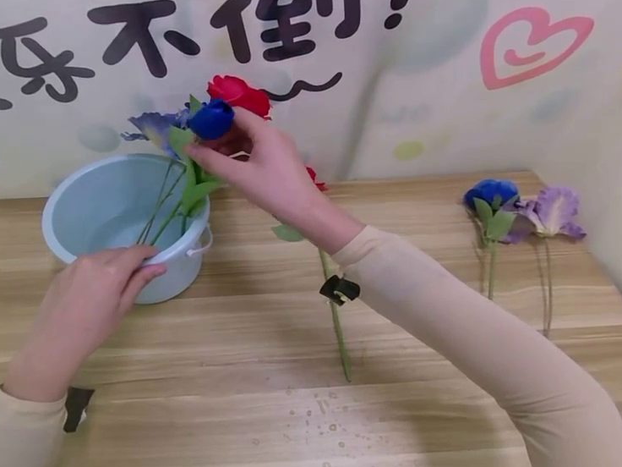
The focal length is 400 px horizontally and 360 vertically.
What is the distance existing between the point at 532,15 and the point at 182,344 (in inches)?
24.07

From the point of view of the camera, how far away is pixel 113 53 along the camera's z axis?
420mm

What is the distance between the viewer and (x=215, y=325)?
54.3 cm

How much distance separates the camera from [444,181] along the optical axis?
0.78m

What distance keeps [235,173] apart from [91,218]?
275 millimetres

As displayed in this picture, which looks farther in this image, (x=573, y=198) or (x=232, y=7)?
(x=573, y=198)

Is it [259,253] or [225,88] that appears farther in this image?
[259,253]

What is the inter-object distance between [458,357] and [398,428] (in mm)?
197

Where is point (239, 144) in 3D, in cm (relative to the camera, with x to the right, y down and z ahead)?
(-7.3, -10.0, 40.3)

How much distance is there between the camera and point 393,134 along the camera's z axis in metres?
0.65

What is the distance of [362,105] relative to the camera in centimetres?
57.7

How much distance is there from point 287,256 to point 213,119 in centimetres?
33.6

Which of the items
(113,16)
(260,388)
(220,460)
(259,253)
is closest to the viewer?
(113,16)

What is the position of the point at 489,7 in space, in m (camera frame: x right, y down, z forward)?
(0.200, -0.287, 0.497)

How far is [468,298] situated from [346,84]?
0.33 meters

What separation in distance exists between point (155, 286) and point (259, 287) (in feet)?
0.49

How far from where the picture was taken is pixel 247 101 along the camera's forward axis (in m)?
0.40

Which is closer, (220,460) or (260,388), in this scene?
(220,460)

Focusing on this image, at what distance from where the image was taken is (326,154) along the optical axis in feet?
2.14

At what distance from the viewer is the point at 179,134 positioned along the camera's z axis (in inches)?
17.75

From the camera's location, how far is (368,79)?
1.756 ft

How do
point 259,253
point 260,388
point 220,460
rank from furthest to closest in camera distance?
point 259,253
point 260,388
point 220,460

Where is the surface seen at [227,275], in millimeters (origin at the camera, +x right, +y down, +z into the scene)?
(-126, 70, 596)
